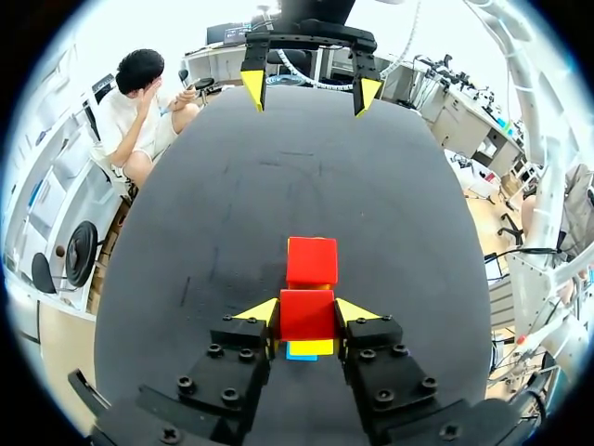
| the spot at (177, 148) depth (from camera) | 34 cm |
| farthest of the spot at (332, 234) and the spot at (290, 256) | the spot at (332, 234) |
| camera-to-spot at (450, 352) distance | 18 cm |
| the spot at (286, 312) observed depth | 10 cm |
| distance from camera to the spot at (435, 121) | 152 cm |
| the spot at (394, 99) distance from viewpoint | 223 cm |
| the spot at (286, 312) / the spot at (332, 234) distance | 17 cm |
